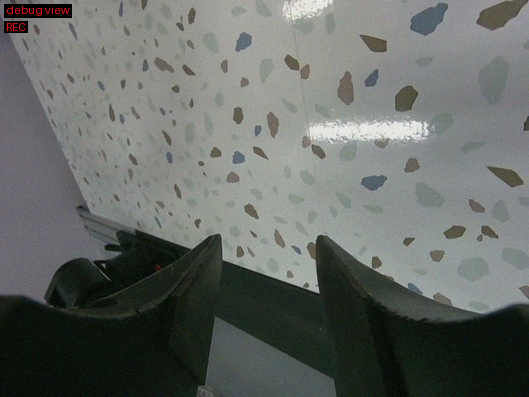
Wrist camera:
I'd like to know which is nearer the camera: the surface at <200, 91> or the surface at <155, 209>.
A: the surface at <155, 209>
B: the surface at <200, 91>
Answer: B
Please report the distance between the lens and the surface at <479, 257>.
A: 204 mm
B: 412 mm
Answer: A
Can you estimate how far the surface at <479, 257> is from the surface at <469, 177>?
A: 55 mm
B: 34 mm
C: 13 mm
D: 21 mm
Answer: A
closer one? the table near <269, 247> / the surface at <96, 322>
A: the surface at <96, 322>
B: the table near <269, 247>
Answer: A
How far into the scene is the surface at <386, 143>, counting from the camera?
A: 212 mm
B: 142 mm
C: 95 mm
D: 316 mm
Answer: A
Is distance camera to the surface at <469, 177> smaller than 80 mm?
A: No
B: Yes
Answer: A
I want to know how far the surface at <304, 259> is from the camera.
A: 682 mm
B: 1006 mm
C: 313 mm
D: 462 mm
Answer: C
